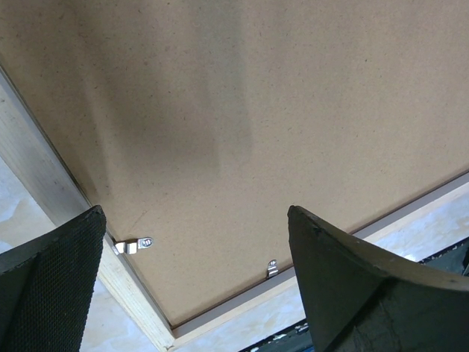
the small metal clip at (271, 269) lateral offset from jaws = 6.1 cm to the right
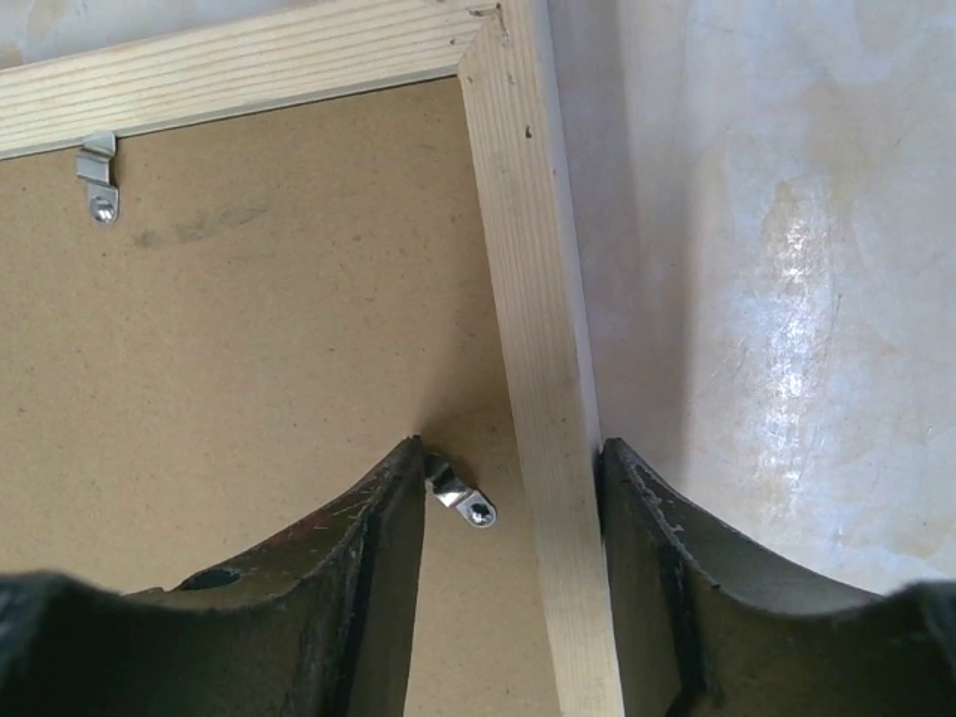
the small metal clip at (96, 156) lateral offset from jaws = 9.3 cm to the left
